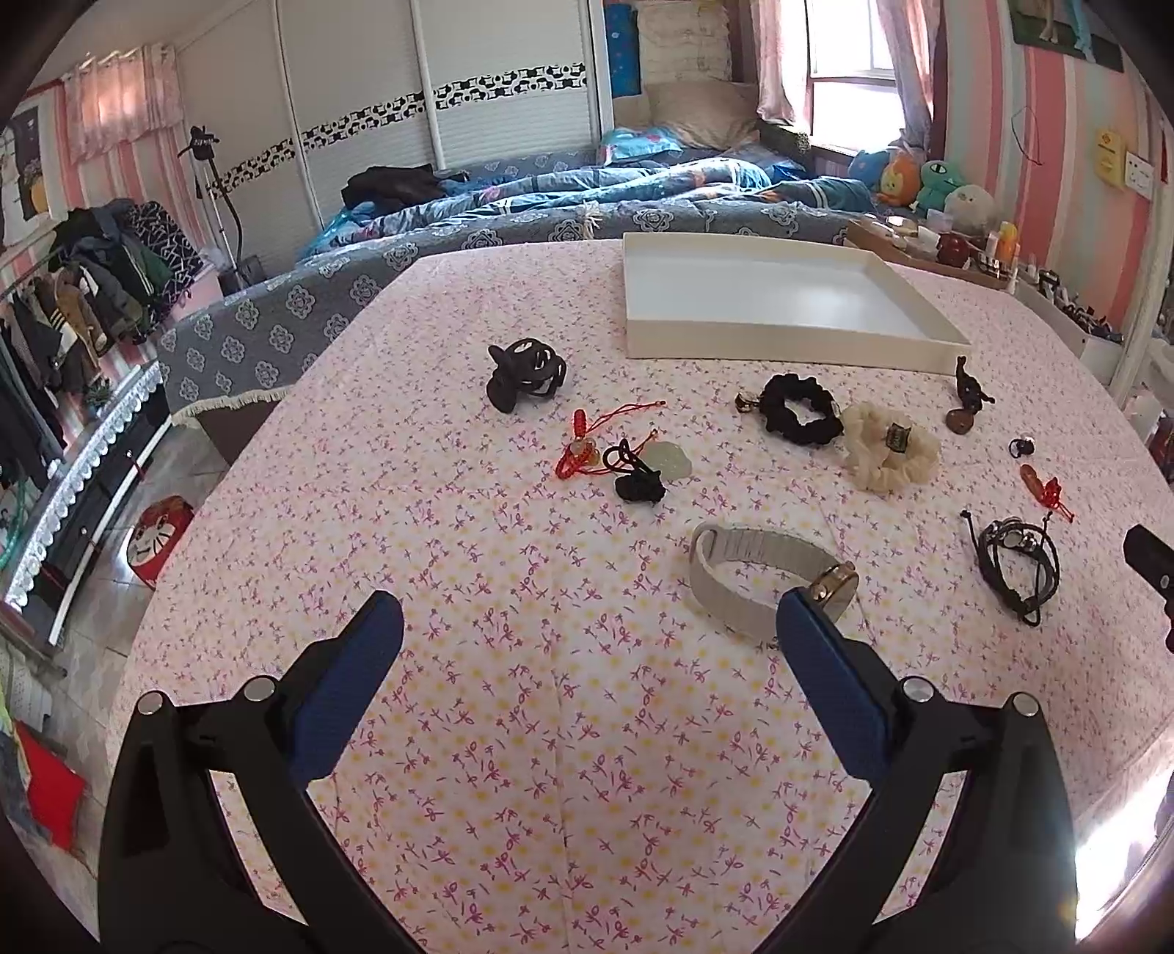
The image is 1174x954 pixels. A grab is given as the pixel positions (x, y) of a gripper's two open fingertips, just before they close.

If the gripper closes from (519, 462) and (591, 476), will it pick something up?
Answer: No

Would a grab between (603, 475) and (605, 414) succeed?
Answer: No

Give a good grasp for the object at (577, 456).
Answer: [[535, 445], [625, 434]]

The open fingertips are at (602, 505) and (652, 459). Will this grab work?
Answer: Yes

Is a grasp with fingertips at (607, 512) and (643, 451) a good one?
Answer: Yes

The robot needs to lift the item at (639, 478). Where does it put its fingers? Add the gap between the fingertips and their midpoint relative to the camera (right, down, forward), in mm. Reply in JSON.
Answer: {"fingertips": [[597, 476], [687, 478]], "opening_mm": 50, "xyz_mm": [31, 5, 251]}

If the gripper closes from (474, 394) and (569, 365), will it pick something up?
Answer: Yes

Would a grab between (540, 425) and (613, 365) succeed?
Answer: No

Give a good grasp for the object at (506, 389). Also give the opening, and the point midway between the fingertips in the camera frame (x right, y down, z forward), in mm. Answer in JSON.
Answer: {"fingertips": [[480, 392], [575, 378]], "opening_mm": 68, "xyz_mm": [-42, -59, 315]}

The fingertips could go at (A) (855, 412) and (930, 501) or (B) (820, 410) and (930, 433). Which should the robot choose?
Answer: A

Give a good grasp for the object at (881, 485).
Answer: [[827, 444], [941, 464]]

